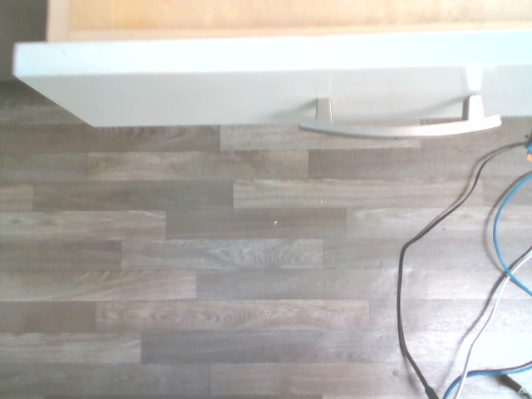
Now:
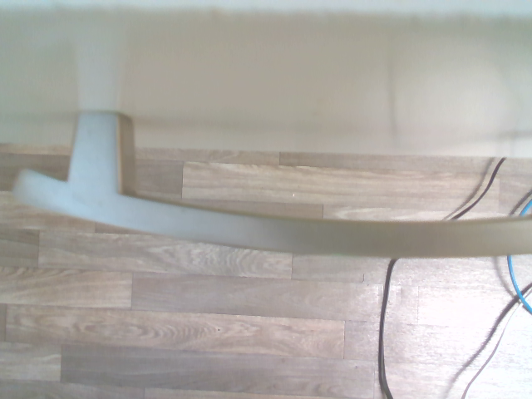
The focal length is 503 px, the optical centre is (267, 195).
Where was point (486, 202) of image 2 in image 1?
[473, 199]
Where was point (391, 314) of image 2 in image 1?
[405, 292]
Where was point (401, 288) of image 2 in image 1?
[411, 270]
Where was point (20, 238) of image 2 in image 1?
[106, 248]
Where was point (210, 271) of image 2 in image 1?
[258, 265]
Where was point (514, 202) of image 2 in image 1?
[496, 197]
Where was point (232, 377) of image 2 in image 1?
[281, 351]
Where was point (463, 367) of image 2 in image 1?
[467, 332]
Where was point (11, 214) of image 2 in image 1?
[98, 229]
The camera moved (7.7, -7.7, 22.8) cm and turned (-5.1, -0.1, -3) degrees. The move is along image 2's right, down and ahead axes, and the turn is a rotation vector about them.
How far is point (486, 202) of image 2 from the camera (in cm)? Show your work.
Match in image 1: (473, 199)
Lens distortion: small
Corrected for the turn = (473, 199) rotated by (5.1, 0.1, 3) degrees = (475, 165)
Shift in y = 165 − 202 = -37 px
Pixels from centre = 165 − 195 = -30 px
Depth = (focal length × move down − pixels from centre × move ahead) ÷ shift = (503 × (-7.7) − (-30) × 22.8) ÷ (-37) = (-3873.1 − (-684)) ÷ (-37) = -3189.1 ÷ (-37) = 86.2 cm
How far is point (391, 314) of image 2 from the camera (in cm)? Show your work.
Match in image 1: (405, 292)
Lens distortion: small
Corrected for the turn = (405, 292) rotated by (5.1, 0.1, 3) degrees = (400, 253)
Shift in y = 253 − 314 = -61 px
Pixels from centre = 253 − 195 = 58 px
Depth = (focal length × move down − pixels from centre × move ahead) ÷ shift = (503 × (-7.7) − 58 × 22.8) ÷ (-61) = (-3873.1 − 1322.4) ÷ (-61) = -5195.5 ÷ (-61) = 85.2 cm
